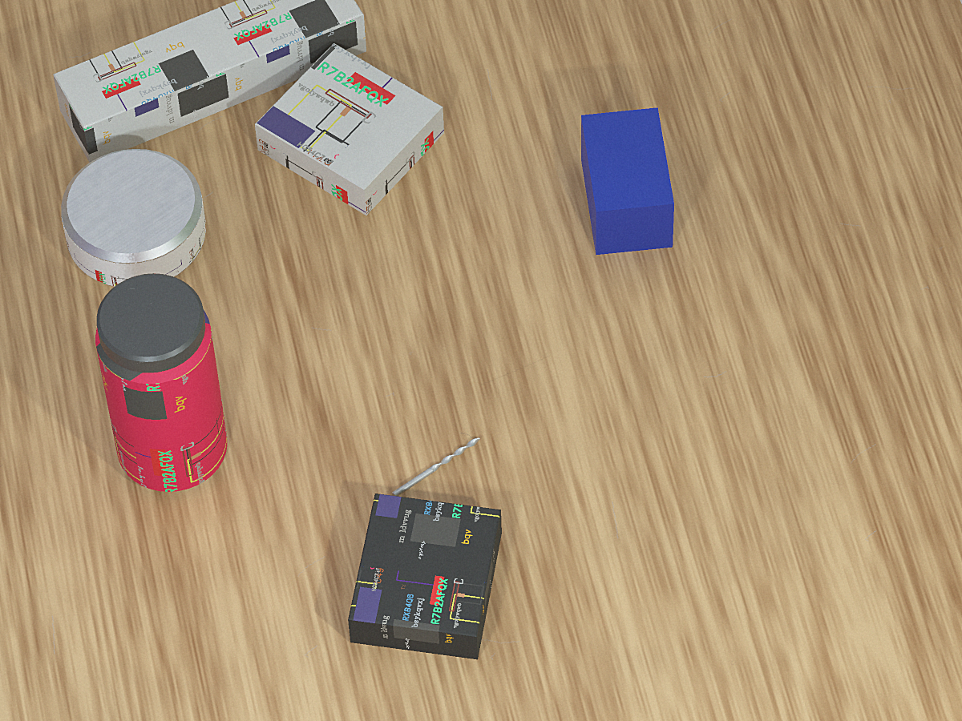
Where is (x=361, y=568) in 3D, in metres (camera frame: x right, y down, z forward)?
(-0.067, 0.117, 2.065)

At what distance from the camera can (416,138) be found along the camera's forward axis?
7.345 feet

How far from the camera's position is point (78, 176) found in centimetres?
221.4

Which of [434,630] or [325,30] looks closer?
[434,630]

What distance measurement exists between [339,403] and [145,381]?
0.552 ft

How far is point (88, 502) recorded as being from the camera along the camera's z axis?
2.13m

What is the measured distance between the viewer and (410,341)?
85.97 inches

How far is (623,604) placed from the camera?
208.0 cm

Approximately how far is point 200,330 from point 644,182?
31.4 cm

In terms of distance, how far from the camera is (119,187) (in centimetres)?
220.8

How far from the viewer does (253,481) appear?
213.1 cm

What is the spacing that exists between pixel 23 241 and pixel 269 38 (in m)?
0.20

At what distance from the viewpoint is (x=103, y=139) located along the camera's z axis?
2.25 metres

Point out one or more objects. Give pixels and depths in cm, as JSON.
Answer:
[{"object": "box", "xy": [349, 128], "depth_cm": 223.8}]

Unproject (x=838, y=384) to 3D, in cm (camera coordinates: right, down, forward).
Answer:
(21.0, 1.4, 216.0)

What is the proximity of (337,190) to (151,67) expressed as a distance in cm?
14.0

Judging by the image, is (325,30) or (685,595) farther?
(325,30)

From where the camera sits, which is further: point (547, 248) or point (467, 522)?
point (547, 248)
